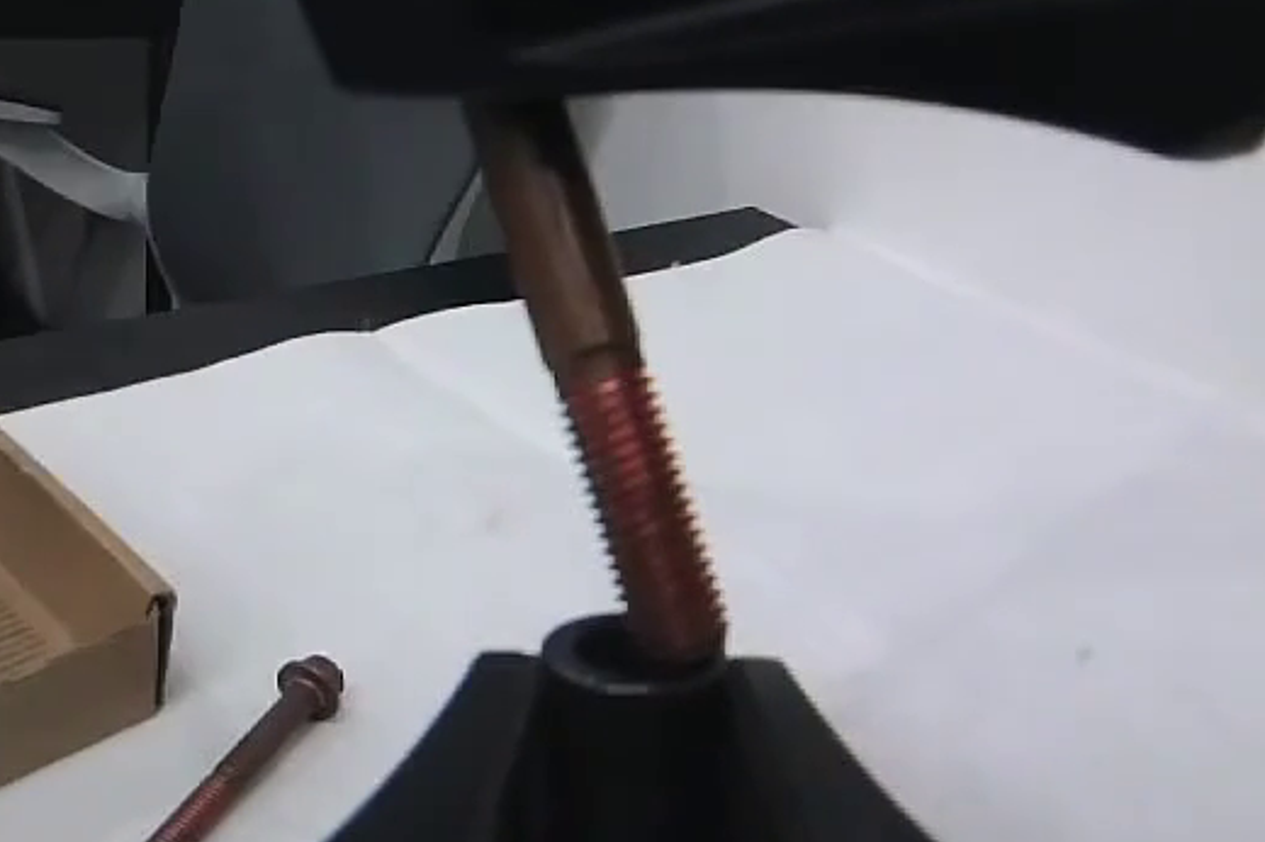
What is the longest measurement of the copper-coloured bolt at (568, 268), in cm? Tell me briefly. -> Approximately 5.2 cm.
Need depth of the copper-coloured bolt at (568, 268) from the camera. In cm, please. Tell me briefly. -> Looks like 10.5 cm.
